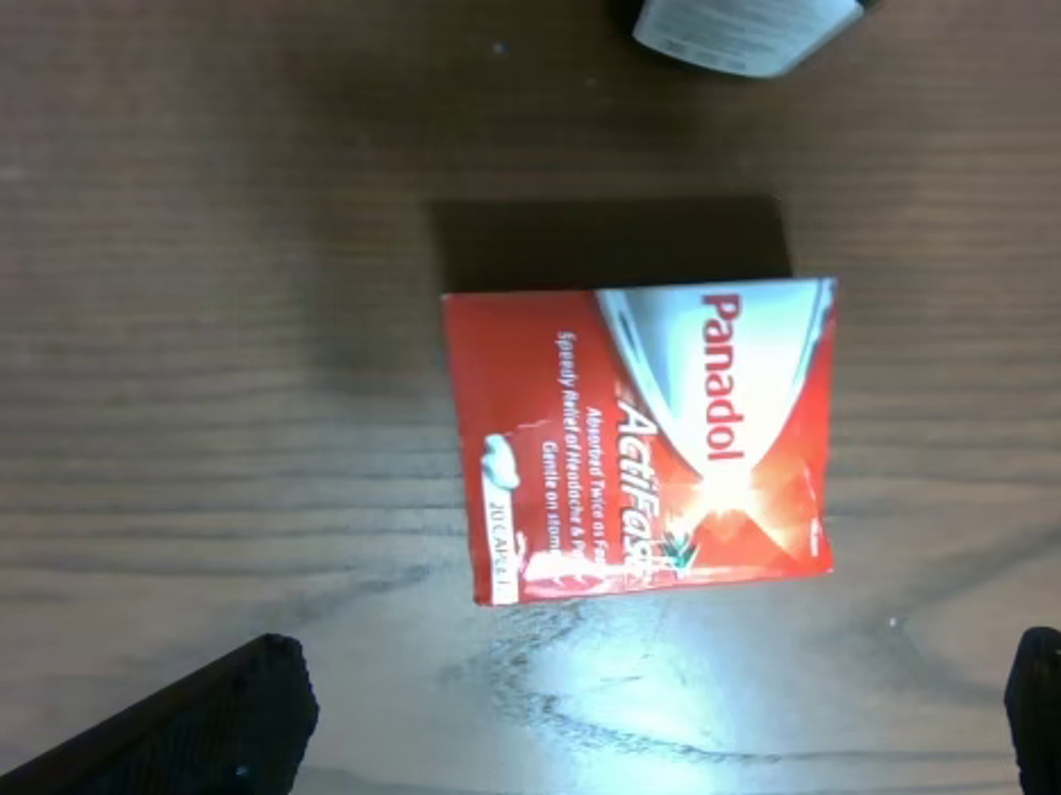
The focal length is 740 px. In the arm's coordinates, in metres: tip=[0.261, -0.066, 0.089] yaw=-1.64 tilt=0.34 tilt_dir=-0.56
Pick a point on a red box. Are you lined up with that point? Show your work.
Red box: pixel (644, 394)
Spot straight below the gripper: (583, 510)
Offset right in the image ≈ 0.014 m
Offset up in the image ≈ 0.026 m
Image right, in the arm's axes = (cos(yaw), sin(yaw)) = (cos(-1.64), sin(-1.64)) = (-0.069, -0.998)
Image up, in the arm's axes = (-sin(yaw), cos(yaw)) = (0.998, -0.069)
Move = offset right × image right + offset up × image up = 0.014 × (-0.069, -0.998) + 0.026 × (0.998, -0.069) = (0.025, -0.016) m
New position = tip + move = (0.261, -0.066) + (0.025, -0.016) = (0.286, -0.082) m
Length of the move = √(0.025² + (-0.016)²) = 0.030 m
Lined up (within 0.02 m)? 0.030 ≥ 0.02, so no
